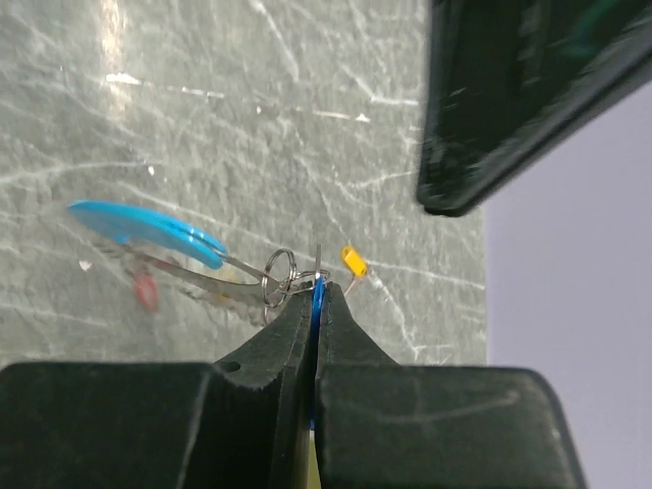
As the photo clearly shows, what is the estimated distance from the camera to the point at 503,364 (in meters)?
0.73

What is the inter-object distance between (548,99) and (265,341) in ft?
0.29

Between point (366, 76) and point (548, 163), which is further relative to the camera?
point (548, 163)

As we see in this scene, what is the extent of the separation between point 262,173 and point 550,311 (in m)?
0.52

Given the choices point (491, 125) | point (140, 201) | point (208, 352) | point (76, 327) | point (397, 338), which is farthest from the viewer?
point (397, 338)

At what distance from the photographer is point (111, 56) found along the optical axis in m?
0.37

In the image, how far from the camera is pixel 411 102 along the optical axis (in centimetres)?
62.4

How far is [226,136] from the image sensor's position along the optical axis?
1.443 feet

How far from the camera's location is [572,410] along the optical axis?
25.12 inches

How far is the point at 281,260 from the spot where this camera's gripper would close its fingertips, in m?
0.34

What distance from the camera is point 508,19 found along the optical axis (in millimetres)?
99

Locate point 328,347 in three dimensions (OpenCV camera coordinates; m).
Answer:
(-0.001, 0.023, 0.087)

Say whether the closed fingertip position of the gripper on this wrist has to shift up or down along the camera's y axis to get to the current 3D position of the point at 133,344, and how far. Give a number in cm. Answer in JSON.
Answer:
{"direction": "down", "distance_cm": 8.0}

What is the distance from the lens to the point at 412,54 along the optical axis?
626 millimetres

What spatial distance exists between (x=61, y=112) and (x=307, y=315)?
35.7 centimetres

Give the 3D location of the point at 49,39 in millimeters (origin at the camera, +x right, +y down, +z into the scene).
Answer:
(-245, -175, 342)

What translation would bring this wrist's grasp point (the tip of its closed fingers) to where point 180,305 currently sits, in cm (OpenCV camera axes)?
(-15.1, 4.6, 26.0)

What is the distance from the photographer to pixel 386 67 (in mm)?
592

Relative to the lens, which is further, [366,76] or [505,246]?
[505,246]

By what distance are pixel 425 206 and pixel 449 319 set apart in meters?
0.61

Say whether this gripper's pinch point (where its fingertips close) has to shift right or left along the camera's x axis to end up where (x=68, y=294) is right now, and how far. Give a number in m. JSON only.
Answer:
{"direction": "left", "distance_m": 0.228}

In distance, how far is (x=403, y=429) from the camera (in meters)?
0.03

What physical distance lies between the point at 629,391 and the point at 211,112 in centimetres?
68.0

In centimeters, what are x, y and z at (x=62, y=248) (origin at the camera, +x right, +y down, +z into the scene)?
(-23.7, 0.5, 34.8)

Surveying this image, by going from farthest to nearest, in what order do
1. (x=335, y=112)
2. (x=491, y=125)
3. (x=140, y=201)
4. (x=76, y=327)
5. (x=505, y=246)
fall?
(x=505, y=246) → (x=335, y=112) → (x=140, y=201) → (x=76, y=327) → (x=491, y=125)

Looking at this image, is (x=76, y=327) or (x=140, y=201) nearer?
(x=76, y=327)

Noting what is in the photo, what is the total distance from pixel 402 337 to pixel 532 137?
0.54m
